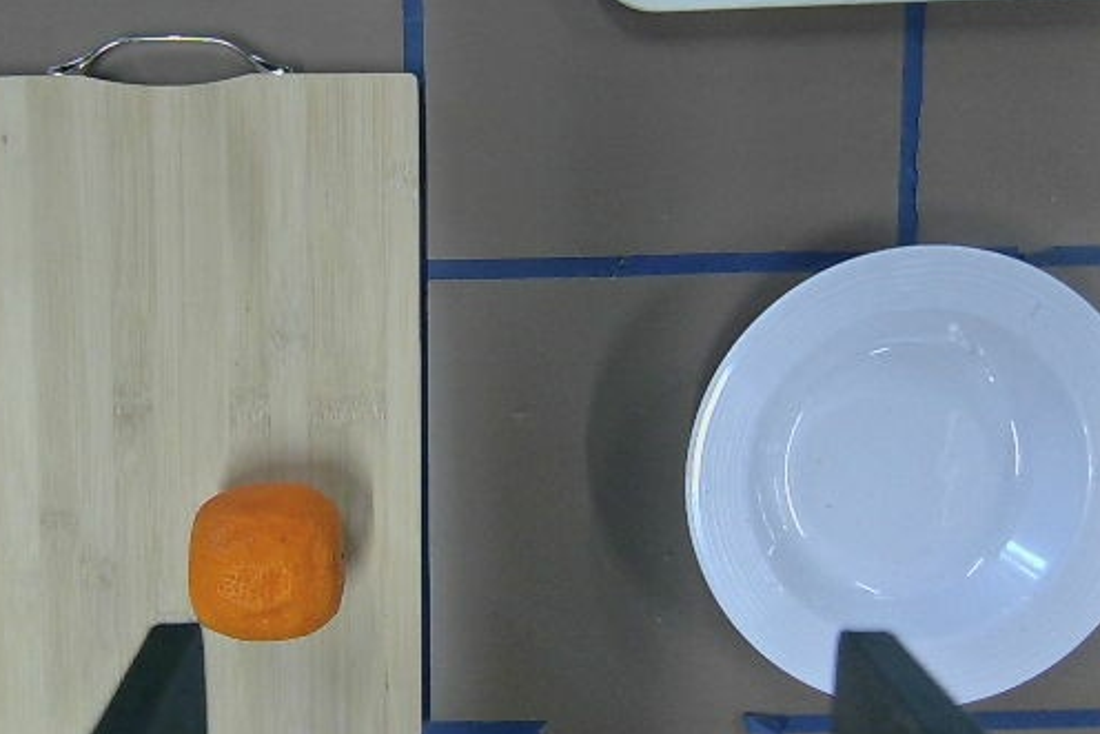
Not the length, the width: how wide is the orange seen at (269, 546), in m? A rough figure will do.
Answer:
Just about 0.07 m.
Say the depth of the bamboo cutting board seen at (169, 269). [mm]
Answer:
That's 486 mm.
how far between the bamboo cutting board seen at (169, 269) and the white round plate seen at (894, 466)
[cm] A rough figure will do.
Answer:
Just about 36 cm.
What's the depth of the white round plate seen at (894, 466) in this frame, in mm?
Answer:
About 501 mm.
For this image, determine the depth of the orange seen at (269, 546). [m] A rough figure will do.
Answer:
The camera is 0.44 m from the orange seen at (269, 546).
